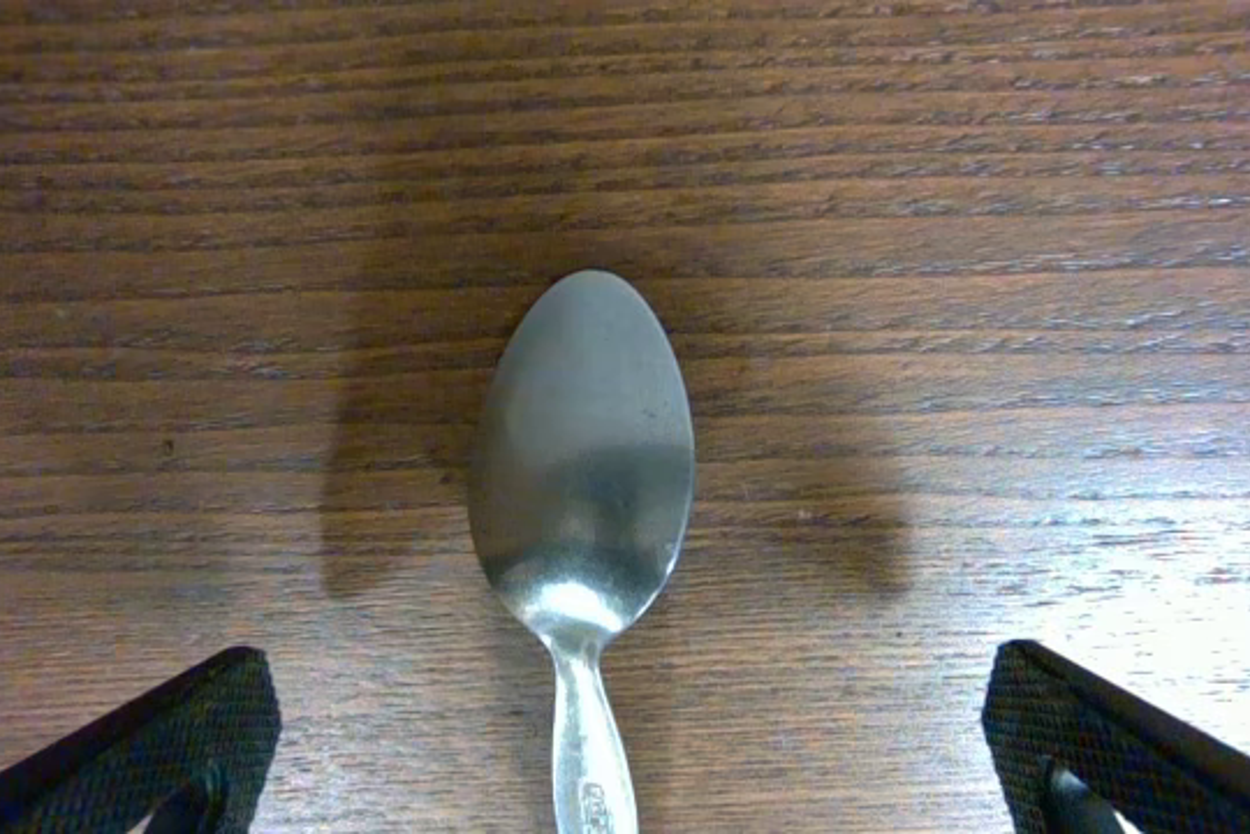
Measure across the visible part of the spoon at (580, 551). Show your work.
Real size ~ 2.5 cm
Endpoints: (472, 533), (671, 567)
Apparent size = sqrt((671 - 472)**2 + (567 - 533)**2) = 202 px
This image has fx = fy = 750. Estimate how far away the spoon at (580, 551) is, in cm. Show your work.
Depth = focal length * real size / apparent size = 750 * 2.5 / 202 = 9.3 cm
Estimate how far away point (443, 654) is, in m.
0.111
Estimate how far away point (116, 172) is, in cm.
9.2
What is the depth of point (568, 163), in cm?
9.2
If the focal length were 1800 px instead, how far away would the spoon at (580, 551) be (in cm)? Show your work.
Depth = focal length * real size / apparent size = 1800 * 2.5 / 202 = 22.3 cm
